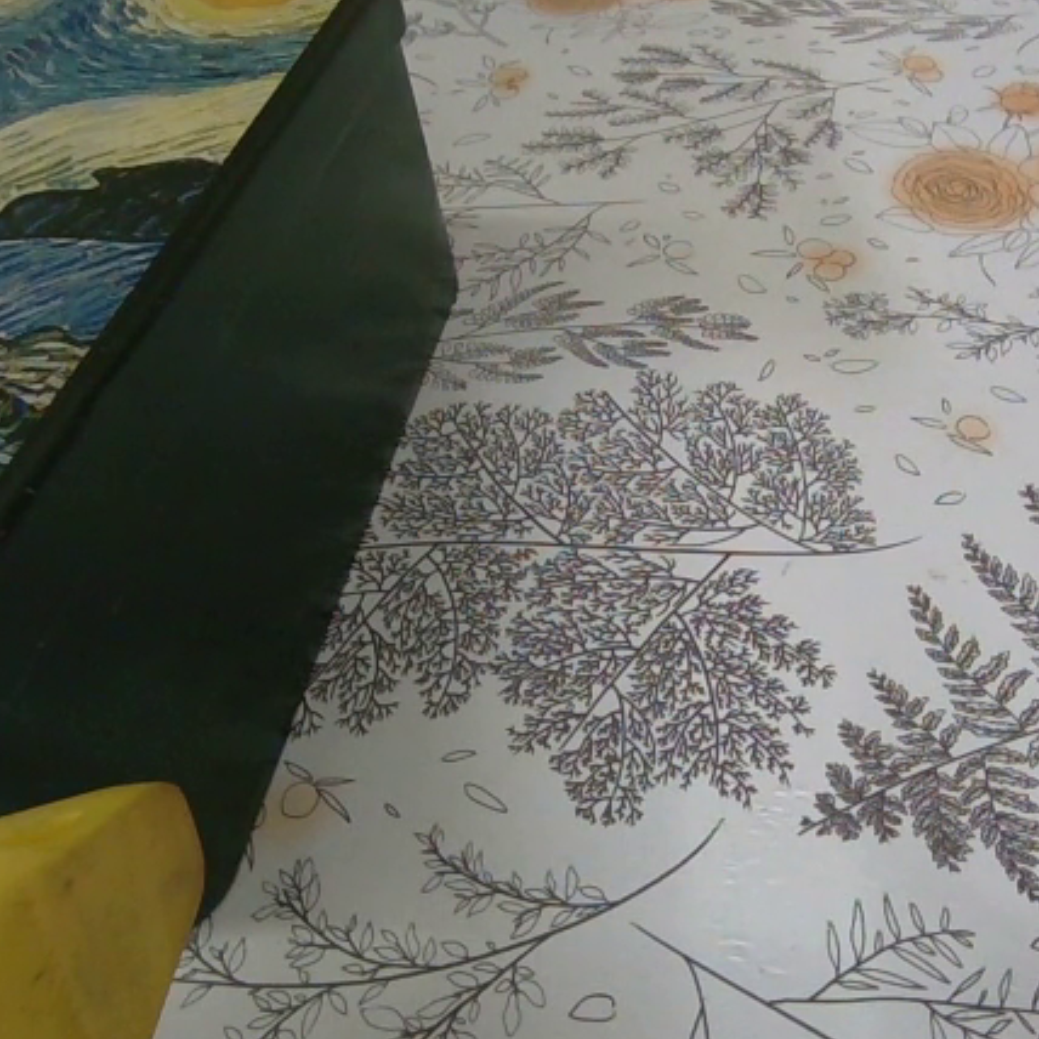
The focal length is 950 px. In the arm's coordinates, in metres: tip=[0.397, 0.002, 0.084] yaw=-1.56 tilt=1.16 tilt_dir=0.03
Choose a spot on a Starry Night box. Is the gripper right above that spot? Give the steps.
Starry Night box: at (161, 260)
Going straight down, the gripper lands at: (686, 995)
Offset right in the image ~ -0.068 m
Offset up in the image ~ 0.072 m
Image right, in the arm's axes = (cos(yaw), sin(yaw)) = (cos(-1.56), sin(-1.56)) = (0.011, -1.000)
Image up, in the arm's axes = (-sin(yaw), cos(yaw)) = (1.000, 0.011)
Move = offset right * image right + offset up * image up = -0.068 * (0.011, -1.000) + 0.072 * (1.000, 0.011) = (0.071, 0.069) m
Goal = tip + move = (0.397, 0.002) + (0.071, 0.069) = (0.468, 0.071) m
Distance to move = sqrt(0.071**2 + 0.069**2) = 0.099 m
Lined up (within 0.02 m)? 0.099 >= 0.02, so no
